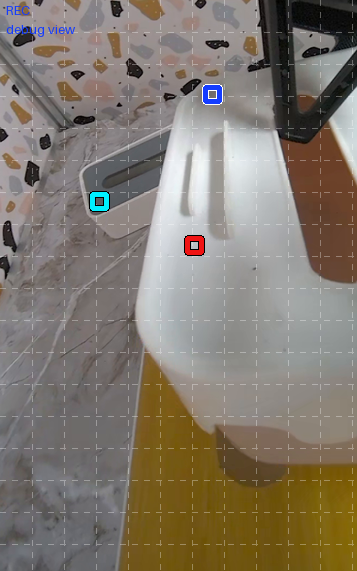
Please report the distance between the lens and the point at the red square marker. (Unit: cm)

12.7

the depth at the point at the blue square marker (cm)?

18.8

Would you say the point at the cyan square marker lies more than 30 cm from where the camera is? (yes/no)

Yes.

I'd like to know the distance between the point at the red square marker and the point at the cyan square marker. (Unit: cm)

41.9

